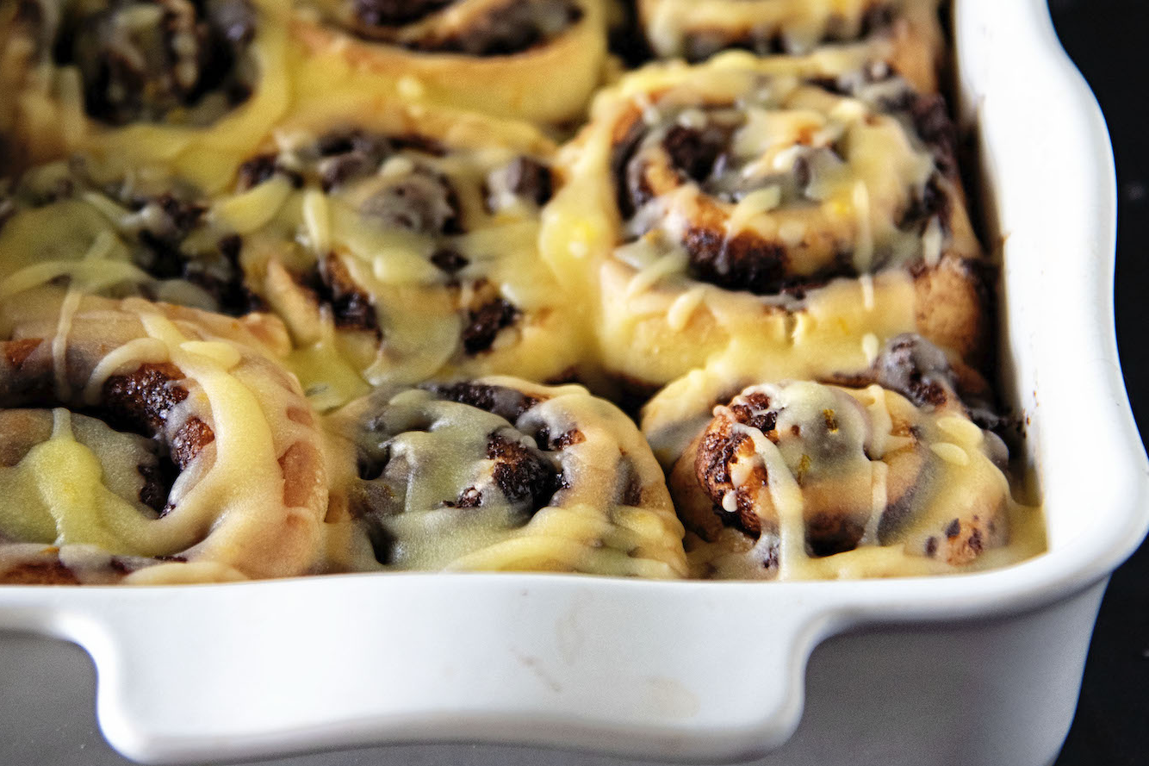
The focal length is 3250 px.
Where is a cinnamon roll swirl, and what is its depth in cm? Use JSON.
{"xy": [107, 455], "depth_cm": 59.8}
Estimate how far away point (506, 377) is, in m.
0.639
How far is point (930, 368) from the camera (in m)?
0.637
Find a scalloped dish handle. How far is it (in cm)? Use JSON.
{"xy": [440, 677], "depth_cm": 53.5}
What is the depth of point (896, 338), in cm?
64.5
